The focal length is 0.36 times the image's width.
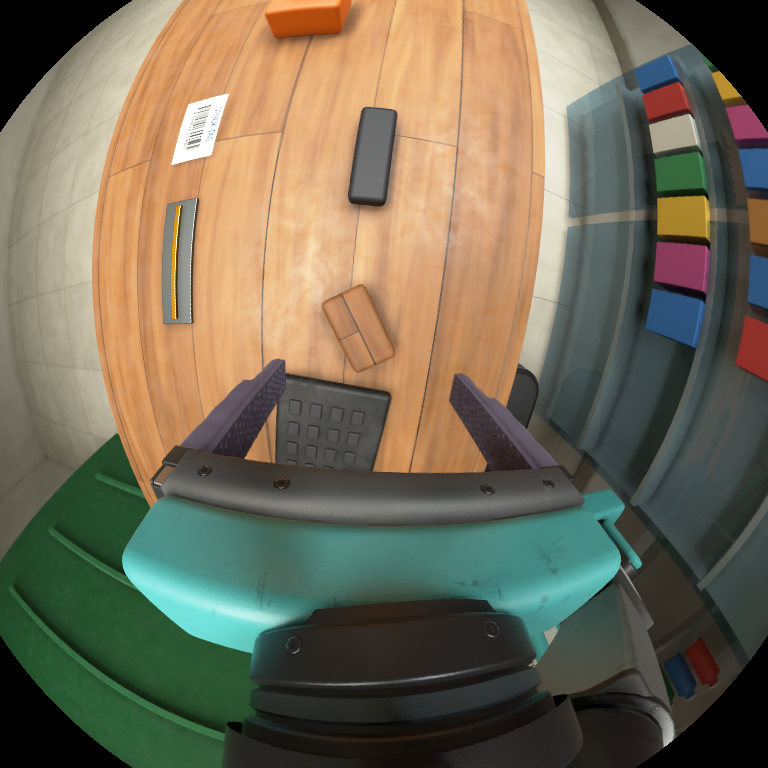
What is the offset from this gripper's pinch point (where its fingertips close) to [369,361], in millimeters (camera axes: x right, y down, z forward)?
(-11, -31, 202)

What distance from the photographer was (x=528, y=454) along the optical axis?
111 mm

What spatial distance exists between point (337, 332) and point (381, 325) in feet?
0.21

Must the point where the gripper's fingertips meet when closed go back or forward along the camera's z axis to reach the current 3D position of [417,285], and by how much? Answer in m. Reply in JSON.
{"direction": "forward", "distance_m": 0.197}

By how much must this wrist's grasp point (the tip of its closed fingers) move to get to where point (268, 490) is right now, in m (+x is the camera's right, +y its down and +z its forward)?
(-0.019, 0.030, -0.144)

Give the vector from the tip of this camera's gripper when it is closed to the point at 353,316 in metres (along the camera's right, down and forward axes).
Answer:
(-0.033, -0.093, 0.175)

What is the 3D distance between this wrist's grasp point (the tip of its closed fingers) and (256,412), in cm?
9.2

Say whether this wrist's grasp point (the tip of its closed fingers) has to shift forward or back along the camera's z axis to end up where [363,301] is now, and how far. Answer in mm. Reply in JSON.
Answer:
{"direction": "forward", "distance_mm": 168}

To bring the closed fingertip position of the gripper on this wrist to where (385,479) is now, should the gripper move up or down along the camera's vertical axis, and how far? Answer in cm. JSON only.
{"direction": "down", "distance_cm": 2.9}

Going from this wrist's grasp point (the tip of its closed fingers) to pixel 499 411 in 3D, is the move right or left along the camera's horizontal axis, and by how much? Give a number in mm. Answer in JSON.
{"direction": "right", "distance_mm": 78}

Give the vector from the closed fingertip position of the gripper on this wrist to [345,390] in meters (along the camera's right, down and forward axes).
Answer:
(-0.051, 0.013, 0.229)

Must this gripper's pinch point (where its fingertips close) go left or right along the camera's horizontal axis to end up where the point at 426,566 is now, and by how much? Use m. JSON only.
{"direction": "right", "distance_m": 0.019}

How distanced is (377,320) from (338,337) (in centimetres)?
6.2

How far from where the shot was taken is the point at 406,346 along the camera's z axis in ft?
1.45

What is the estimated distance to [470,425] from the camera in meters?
0.17

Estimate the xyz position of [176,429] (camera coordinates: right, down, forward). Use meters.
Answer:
(-0.442, 0.097, 0.469)

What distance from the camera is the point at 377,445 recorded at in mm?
480

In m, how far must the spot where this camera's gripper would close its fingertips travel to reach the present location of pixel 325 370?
0.25

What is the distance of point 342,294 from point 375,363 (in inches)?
4.44

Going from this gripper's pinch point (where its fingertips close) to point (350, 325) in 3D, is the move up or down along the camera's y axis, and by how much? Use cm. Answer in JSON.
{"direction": "up", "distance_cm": 8.1}
